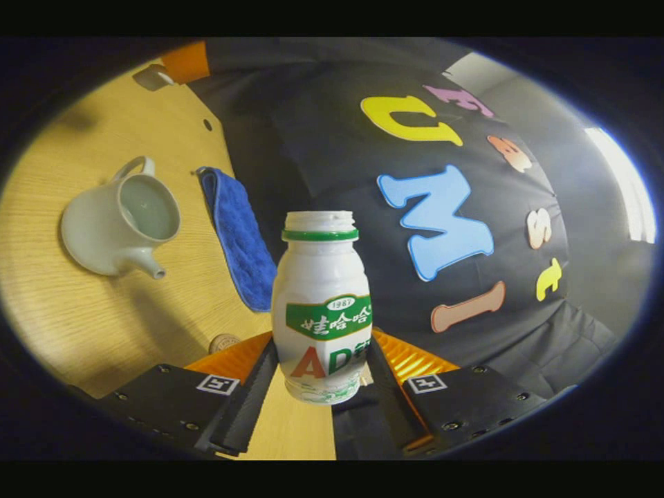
* **the spot at column 248, row 358 compared to the spot at column 393, row 312, nearer:** The spot at column 248, row 358.
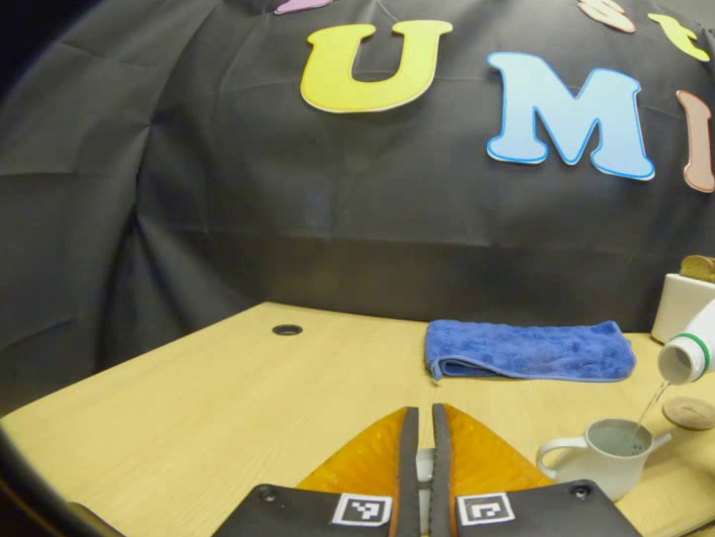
* **the spot at column 257, row 472 compared to the spot at column 600, row 127, nearer:** The spot at column 257, row 472.
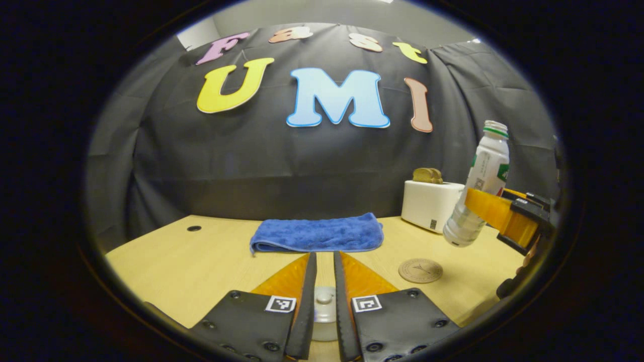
* **the spot at column 279, row 261 compared to the spot at column 239, row 153, nearer:** The spot at column 279, row 261.
